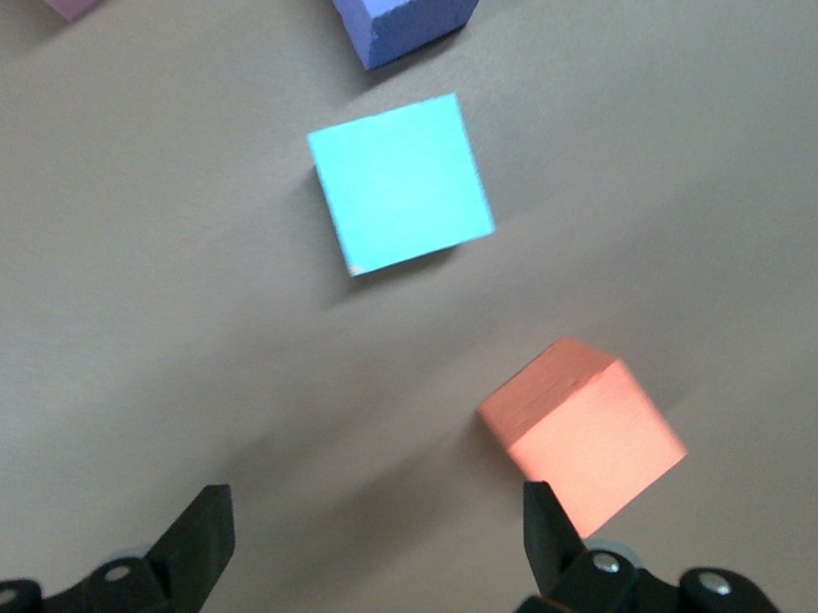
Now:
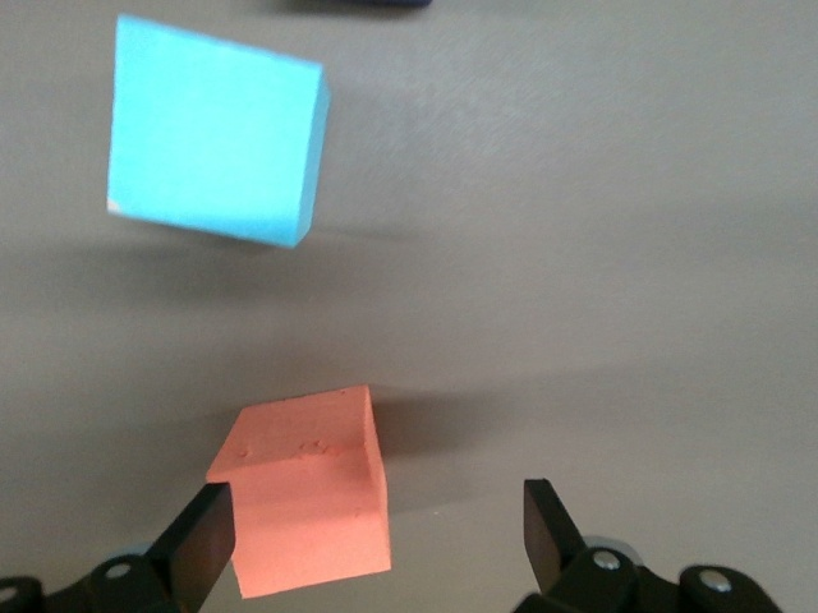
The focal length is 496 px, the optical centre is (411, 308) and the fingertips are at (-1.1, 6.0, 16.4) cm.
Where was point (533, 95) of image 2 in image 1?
[573, 46]
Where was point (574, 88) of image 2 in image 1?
[600, 25]
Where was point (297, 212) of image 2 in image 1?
[485, 208]
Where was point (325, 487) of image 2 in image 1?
[601, 411]
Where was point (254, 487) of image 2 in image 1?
[546, 440]
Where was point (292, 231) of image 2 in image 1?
[488, 224]
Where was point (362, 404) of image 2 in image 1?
[577, 346]
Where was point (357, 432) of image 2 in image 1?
[595, 361]
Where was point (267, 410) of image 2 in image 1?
[505, 393]
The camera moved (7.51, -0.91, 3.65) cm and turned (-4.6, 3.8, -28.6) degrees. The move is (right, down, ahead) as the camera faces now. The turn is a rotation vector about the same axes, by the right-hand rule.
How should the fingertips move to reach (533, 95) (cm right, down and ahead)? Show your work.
Same point in image 1: (573, 46)
Lens distortion: small
Without the rotation = (573, 46) rotated by (4.6, -3.8, 28.6) degrees = (660, 108)
Shift in x = 660 − 533 = 127 px
Pixels from centre = 660 − 411 = 249 px
Depth = (focal length × move right − pixels from centre × move ahead) ÷ shift = (496 × 7.51 − 249 × 3.65) ÷ 127 = (3724.96 − 908.85) ÷ 127 = 2816.11 ÷ 127 = 22.2 cm
Right of the camera = (x − centre x) × depth ÷ focal length = (533 − 411) × 22.2 ÷ 496 = 5.5 cm
Down from the camera = (y − centre y) × depth ÷ focal length = (95 − 308) × 22.2 ÷ 496 = -9.5 cm
Offset = (right, down, depth) − fingertips = (5.5, -9.5, 22.2) − (-1.1, 6.0, 16.4) = (6.6, -15.5, 5.8) cm
If I closed now, would that point be between the fingertips? no
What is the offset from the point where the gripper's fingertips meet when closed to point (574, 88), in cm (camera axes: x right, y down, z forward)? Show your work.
Same point in image 1: (600, 25)
Lens distortion: small
Without the rotation = (600, 25) rotated by (4.6, -3.8, 28.6) degrees = (693, 102)
Shift in x = 693 − 574 = 119 px
Pixels from centre = 693 − 411 = 282 px
Depth = (focal length × move right − pixels from centre × move ahead) ÷ shift = (496 × 7.51 − 282 × 3.65) ÷ 119 = (3724.96 − 1029.3) ÷ 119 = 2695.66 ÷ 119 = 22.7 cm
Right of the camera = (x − centre x) × depth ÷ focal length = (574 − 411) × 22.7 ÷ 496 = 7.5 cm
Down from the camera = (y − centre y) × depth ÷ focal length = (88 − 308) × 22.7 ÷ 496 = -10.1 cm
Offset = (right, down, depth) − fingertips = (7.5, -10.1, 22.7) − (-1.1, 6.0, 16.4) = (8.6, -16.1, 6.3) cm
If I closed now, would that point be between the fingertips? no
